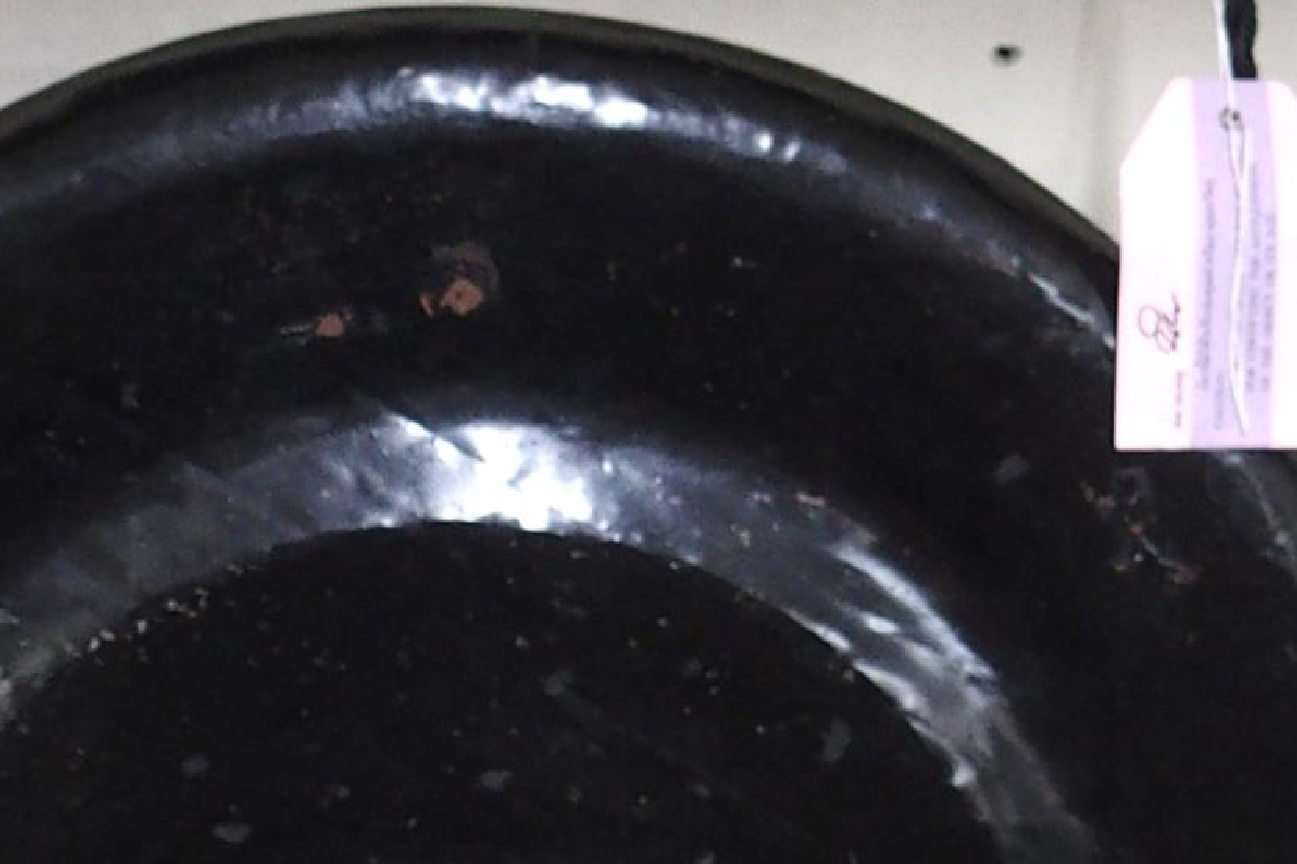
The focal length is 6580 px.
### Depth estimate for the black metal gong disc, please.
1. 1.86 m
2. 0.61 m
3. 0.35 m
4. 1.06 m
1

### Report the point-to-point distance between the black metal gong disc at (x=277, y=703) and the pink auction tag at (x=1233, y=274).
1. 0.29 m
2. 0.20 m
1

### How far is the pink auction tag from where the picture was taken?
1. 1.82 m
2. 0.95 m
1

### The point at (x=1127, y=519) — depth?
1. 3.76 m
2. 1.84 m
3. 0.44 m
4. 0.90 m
2

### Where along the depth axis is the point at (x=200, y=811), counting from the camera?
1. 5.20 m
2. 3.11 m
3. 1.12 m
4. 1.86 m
4

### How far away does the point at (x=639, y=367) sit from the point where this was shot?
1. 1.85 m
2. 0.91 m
1

